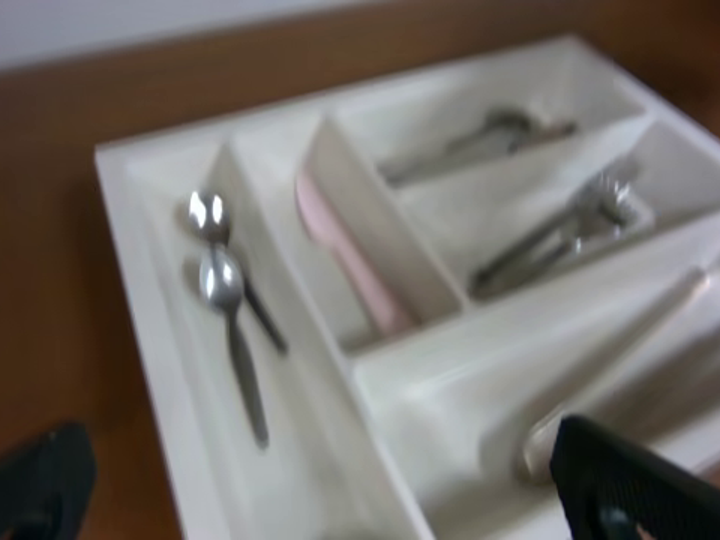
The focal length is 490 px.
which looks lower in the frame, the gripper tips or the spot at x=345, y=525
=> the spot at x=345, y=525
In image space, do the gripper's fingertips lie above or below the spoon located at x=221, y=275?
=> below
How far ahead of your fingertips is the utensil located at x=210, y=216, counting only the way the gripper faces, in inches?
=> 11
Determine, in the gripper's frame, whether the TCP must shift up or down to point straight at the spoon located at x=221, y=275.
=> down
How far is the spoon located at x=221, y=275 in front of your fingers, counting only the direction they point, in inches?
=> 8
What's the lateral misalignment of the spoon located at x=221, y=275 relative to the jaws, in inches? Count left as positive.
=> 3
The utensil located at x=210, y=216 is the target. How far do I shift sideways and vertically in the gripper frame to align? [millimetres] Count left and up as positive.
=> [85, -49]
